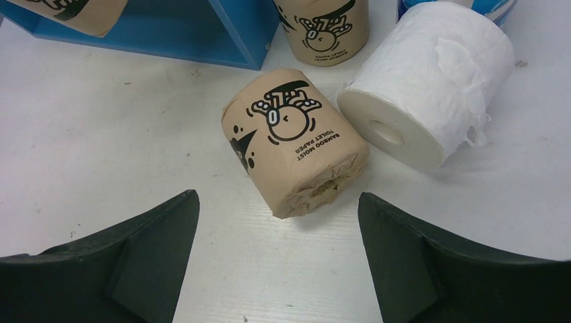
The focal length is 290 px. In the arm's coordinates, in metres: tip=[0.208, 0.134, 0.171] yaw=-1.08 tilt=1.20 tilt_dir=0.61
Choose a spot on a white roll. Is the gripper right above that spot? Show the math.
White roll: at (413, 101)
Where the gripper would land: (325, 226)
Error right in the image ≈ 0.084 m
Error up in the image ≈ 0.080 m
Image right, in the arm's axes = (cos(yaw), sin(yaw)) = (cos(-1.08), sin(-1.08)) = (0.471, -0.882)
Image up, in the arm's axes = (-sin(yaw), cos(yaw)) = (0.882, 0.471)
Move = error right × image right + error up × image up = 0.084 × (0.471, -0.882) + 0.080 × (0.882, 0.471) = (0.110, -0.036) m
Target = tip + move = (0.208, 0.134) + (0.110, -0.036) = (0.318, 0.098) m
Length of the move = √(0.110² + (-0.036)²) = 0.116 m
Lined up (within 0.02 m)? 0.116 ≥ 0.02, so no
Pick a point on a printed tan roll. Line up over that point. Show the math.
Printed tan roll: at (300, 148)
Where the gripper would land: (325, 226)
Error right in the image ≈ -0.004 m
Error up in the image ≈ 0.054 m
Image right, in the arm's axes = (cos(yaw), sin(yaw)) = (cos(-1.08), sin(-1.08)) = (0.471, -0.882)
Image up, in the arm's axes = (-sin(yaw), cos(yaw)) = (0.882, 0.471)
Move = error right × image right + error up × image up = -0.004 × (0.471, -0.882) + 0.054 × (0.882, 0.471) = (0.046, 0.029) m
Target = tip + move = (0.208, 0.134) + (0.046, 0.029) = (0.254, 0.163) m
Length of the move = √(0.046² + 0.029²) = 0.054 m
Lined up already (within 0.02 m)? 0.054 ≥ 0.02, so no
